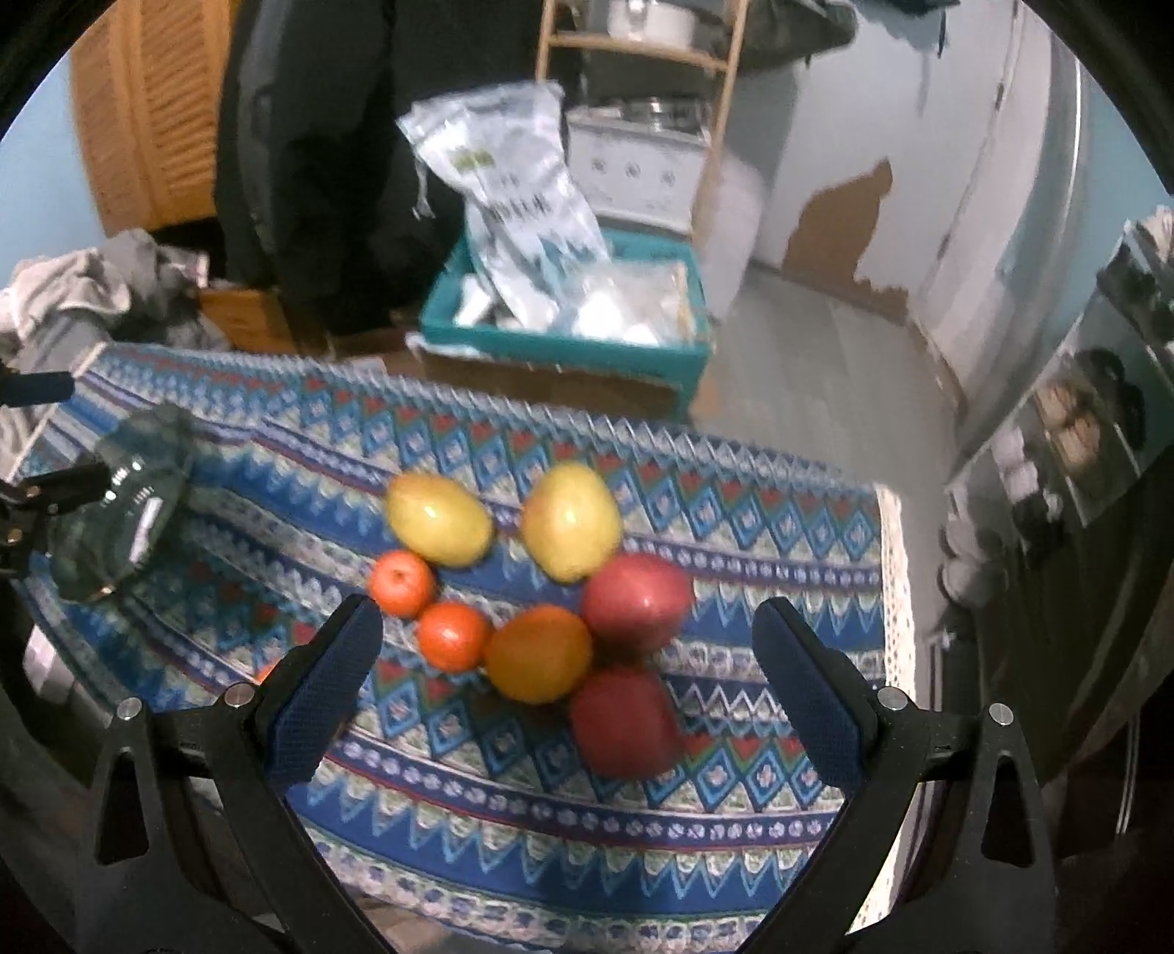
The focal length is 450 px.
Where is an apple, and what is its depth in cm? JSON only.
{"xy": [637, 601], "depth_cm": 25.5}
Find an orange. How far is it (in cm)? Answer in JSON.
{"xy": [540, 657], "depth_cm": 24.0}
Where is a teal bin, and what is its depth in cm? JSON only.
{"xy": [679, 365], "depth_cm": 51.2}
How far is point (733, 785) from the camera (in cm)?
23.6
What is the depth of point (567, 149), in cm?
56.4
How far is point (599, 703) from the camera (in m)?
0.23
